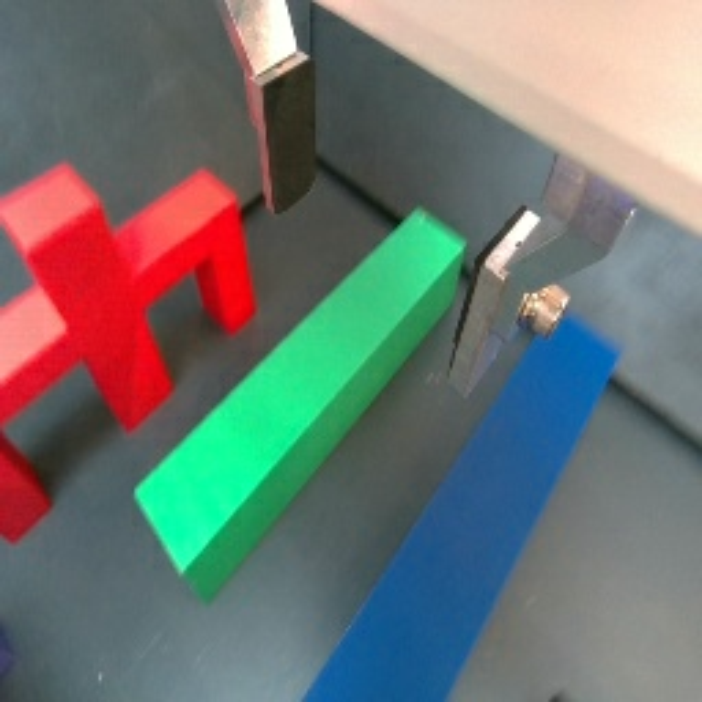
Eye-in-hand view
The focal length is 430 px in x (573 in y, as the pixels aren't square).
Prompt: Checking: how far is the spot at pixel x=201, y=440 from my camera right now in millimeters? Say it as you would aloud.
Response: One hundred ninety-three millimetres.

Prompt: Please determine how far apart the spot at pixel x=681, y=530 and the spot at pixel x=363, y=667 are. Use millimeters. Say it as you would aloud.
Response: One hundred seventy-five millimetres.

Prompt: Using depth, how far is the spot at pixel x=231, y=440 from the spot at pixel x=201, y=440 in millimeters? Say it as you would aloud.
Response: Fourteen millimetres.

